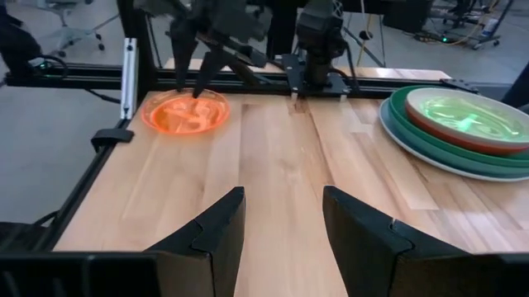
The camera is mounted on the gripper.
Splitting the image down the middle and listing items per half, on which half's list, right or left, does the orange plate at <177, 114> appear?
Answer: Left
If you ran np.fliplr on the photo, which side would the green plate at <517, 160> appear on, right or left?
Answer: Left
